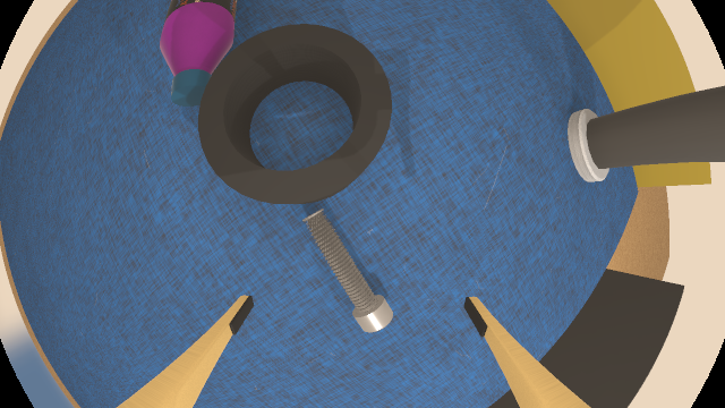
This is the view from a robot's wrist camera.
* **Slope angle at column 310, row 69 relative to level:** 90°
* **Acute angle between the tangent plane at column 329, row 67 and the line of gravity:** 0°
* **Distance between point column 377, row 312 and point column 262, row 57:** 173 mm
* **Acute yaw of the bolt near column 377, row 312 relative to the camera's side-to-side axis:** 61°
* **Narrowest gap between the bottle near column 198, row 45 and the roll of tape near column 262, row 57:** 9 mm
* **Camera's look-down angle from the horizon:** 83°
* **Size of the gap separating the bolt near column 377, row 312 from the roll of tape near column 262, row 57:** 5 mm
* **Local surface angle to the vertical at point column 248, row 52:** 89°
